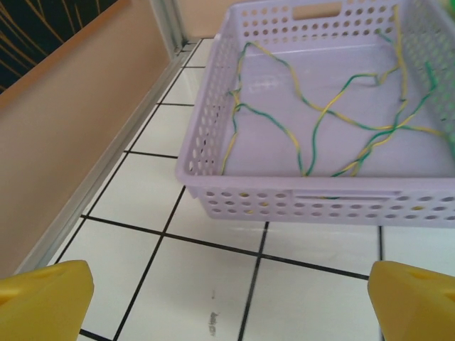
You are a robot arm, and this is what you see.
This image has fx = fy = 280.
Tell me how much farther the gripper must advance to line up with the lilac perforated plastic basket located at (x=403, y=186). In centimetres, please. Round it. Don't use digits.
Nine centimetres
What left-right shift would put the TCP in line with the lilac perforated plastic basket? In centimetres, please. Round it. Don't use digits.
Eleven centimetres to the right
